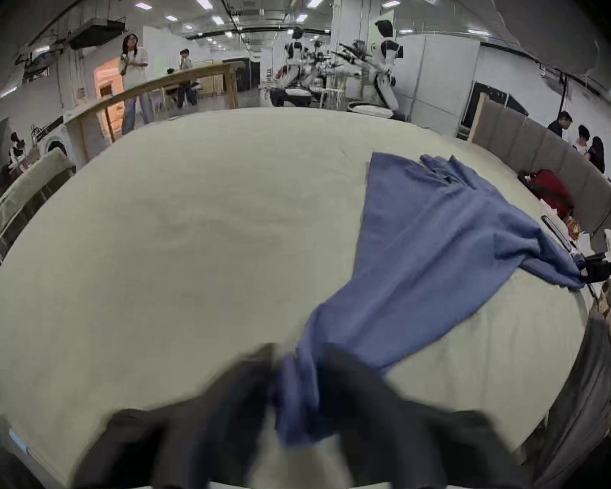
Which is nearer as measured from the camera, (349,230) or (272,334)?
(272,334)

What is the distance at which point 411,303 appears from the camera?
15.0 cm

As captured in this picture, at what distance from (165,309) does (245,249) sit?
0.282ft

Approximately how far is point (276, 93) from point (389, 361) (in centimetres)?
381.6

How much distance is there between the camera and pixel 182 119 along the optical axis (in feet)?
2.262

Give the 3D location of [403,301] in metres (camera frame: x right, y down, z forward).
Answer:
(0.079, 0.045, 0.151)

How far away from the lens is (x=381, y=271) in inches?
6.55

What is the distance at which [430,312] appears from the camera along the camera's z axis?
14.3 cm

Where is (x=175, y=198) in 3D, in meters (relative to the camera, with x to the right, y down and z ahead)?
(-0.173, -0.063, 0.238)

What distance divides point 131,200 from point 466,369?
1.450 feet

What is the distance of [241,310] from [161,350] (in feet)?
0.218

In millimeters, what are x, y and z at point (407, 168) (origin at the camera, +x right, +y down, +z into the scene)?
(182, -137, 330)

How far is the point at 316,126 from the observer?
53.5 cm

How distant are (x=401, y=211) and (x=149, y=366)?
293 millimetres

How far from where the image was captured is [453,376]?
10.6cm

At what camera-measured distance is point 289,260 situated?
0.575 ft

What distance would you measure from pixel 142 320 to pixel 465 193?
46.5 centimetres

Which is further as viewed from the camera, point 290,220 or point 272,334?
point 290,220

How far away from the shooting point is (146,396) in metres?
0.083

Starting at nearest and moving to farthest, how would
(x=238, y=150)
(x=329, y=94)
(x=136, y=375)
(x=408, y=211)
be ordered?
1. (x=136, y=375)
2. (x=408, y=211)
3. (x=238, y=150)
4. (x=329, y=94)

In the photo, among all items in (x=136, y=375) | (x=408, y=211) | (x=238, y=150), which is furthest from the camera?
(x=238, y=150)

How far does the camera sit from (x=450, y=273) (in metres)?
0.171

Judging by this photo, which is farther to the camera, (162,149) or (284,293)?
(162,149)
